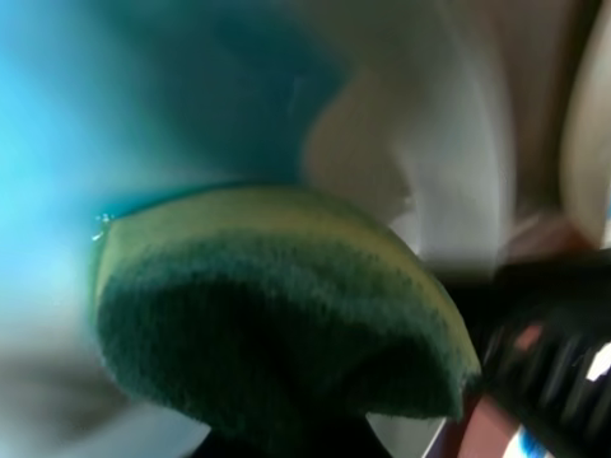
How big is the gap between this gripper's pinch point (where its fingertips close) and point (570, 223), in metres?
0.134

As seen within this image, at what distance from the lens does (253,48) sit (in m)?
0.065

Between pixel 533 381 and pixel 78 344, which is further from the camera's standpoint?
pixel 533 381

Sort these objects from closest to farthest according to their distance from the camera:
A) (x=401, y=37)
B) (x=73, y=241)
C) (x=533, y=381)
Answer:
(x=73, y=241) → (x=401, y=37) → (x=533, y=381)

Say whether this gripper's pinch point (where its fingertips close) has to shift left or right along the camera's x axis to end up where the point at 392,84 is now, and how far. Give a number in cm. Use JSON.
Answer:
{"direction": "right", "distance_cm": 2.1}

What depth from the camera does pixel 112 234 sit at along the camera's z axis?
6.6 cm

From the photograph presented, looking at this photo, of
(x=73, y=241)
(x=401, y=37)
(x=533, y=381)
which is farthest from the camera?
(x=533, y=381)

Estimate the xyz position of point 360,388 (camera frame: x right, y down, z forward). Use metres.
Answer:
(0.010, 0.028, 0.073)

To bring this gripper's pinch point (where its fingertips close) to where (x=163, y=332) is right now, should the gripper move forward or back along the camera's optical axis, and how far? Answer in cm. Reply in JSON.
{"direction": "back", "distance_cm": 2.9}

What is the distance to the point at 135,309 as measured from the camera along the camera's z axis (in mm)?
65

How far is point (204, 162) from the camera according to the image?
69 mm

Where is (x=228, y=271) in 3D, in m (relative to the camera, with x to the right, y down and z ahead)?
(-0.012, 0.007, 0.065)

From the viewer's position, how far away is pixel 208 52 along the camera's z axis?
0.061 m

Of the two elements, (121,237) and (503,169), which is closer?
(121,237)

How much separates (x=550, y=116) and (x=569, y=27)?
0.024 meters

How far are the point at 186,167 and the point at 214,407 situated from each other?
4.0 centimetres

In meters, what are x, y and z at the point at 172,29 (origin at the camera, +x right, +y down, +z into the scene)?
(-0.019, -0.028, 0.057)

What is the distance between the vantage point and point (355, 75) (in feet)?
0.262

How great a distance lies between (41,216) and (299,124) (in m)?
0.045

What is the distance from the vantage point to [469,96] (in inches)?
4.02

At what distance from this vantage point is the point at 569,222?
0.164 m

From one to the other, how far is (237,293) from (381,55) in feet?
0.178

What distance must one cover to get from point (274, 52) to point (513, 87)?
0.074 meters

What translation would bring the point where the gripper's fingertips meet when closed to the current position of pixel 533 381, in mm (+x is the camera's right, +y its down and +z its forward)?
(64, 6, 15)

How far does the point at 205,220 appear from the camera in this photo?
0.220 ft
